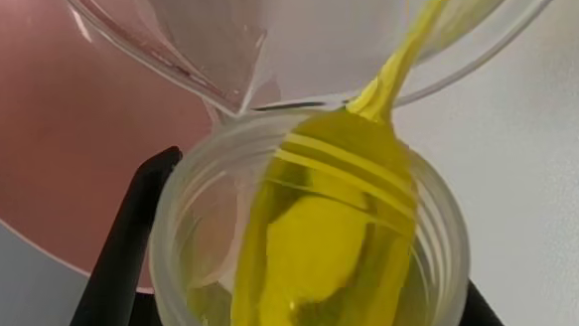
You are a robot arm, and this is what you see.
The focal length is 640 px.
**How far does the spot at (83,180) lie from the point of view of this shot (m)? Digits only.**
0.249

**So how far away from us is the spot at (8,124) in this picture (m)? Digits only.**
0.243

**Along the viewing direction, how far away is the spot at (14,267) (m)? Digits only.**
0.498

